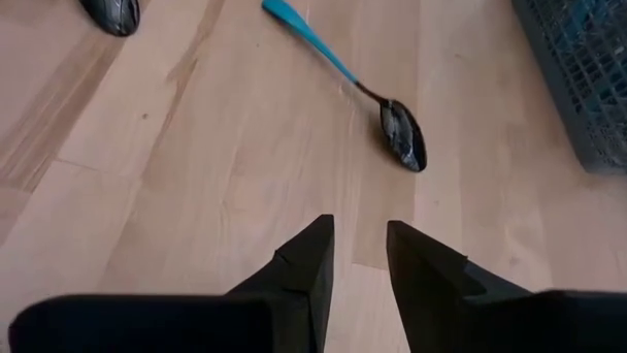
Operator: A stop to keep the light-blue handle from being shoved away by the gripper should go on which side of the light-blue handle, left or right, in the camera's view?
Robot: left
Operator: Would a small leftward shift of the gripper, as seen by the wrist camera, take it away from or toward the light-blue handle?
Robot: toward
